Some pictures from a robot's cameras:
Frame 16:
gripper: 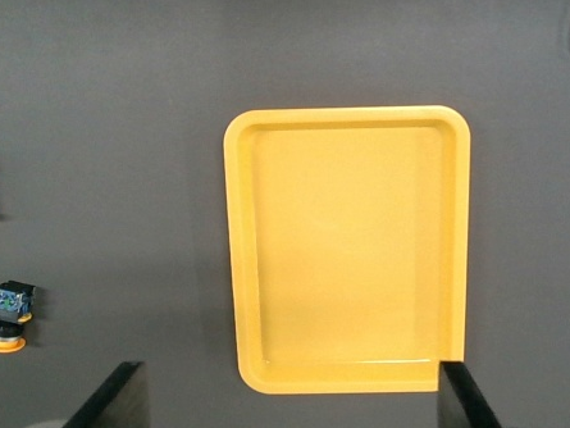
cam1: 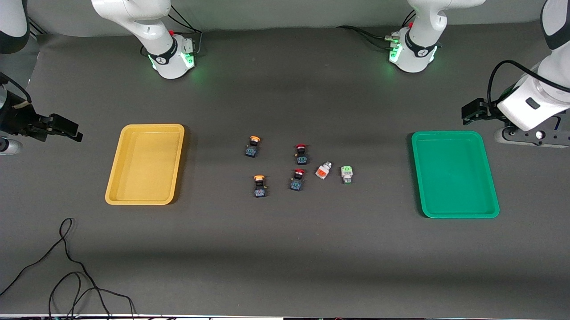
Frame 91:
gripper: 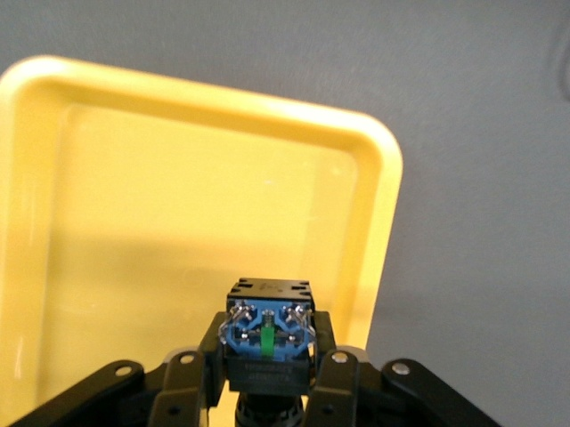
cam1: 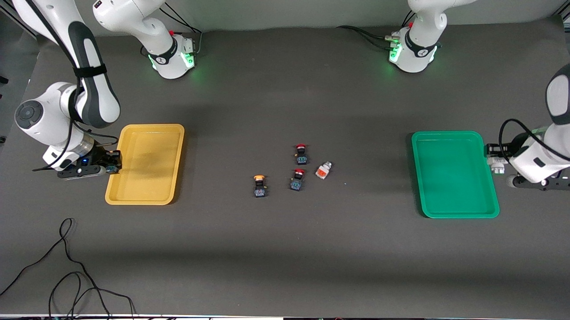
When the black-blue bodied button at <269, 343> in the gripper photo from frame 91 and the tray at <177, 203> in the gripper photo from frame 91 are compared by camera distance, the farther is the tray.
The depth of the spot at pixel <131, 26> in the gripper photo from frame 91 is 24 centimeters.
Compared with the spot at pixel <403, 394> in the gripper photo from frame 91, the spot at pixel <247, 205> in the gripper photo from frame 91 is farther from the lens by 16 centimeters.
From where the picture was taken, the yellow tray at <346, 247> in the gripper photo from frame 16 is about 58 centimeters away.
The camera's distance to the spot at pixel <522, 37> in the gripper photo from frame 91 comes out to 25 centimeters.
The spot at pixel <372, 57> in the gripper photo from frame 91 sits 25 centimeters from the camera.
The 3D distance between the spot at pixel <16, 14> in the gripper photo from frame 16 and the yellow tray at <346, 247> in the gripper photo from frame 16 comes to 45 centimeters.
